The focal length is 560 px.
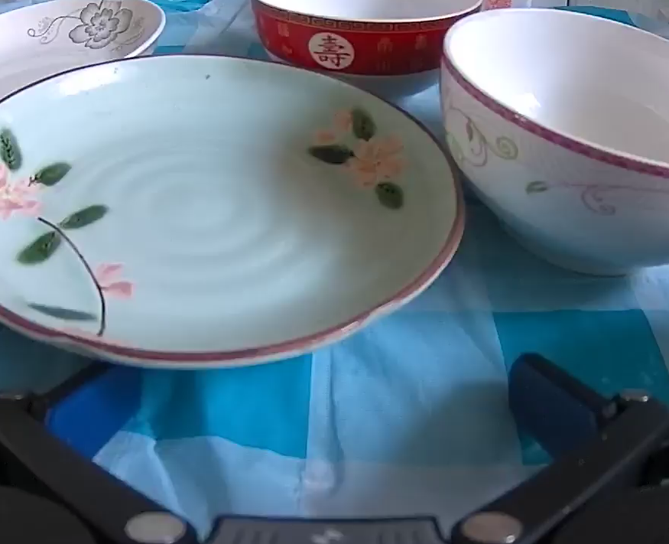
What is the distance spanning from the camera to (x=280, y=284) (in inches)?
6.51

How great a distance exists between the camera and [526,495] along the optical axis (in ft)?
0.213

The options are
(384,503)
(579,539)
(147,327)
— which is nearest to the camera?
(579,539)

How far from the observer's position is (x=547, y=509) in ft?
0.202

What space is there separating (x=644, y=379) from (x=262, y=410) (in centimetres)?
10.7

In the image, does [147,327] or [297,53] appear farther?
[297,53]

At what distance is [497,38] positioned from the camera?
0.636 feet

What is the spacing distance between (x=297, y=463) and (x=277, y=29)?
169mm

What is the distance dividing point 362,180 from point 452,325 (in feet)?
0.200

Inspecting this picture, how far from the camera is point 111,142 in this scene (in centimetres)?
19.5

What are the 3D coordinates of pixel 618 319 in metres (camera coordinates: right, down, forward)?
(0.087, 0.016, 0.161)

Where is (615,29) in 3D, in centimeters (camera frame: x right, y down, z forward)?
(11.7, -9.7, 19.9)

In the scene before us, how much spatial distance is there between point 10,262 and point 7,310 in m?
0.041

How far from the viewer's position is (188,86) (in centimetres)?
21.1

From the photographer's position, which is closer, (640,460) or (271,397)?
(640,460)

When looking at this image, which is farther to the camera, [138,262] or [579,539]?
[138,262]

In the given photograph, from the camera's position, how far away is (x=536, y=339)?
157mm

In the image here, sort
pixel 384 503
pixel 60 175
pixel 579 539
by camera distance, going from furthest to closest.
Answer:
pixel 60 175 → pixel 384 503 → pixel 579 539

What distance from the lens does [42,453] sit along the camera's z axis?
6.9cm

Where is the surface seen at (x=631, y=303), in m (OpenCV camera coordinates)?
(0.095, 0.012, 0.166)

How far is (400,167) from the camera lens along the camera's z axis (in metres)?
0.187

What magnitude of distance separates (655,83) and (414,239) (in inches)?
4.97

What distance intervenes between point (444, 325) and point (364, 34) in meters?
0.116
